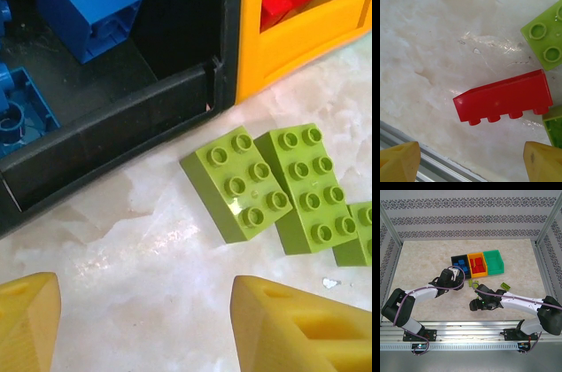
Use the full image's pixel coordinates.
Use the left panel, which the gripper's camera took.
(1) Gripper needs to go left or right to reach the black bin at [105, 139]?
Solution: Left
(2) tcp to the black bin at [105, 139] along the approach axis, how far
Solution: 0.053 metres
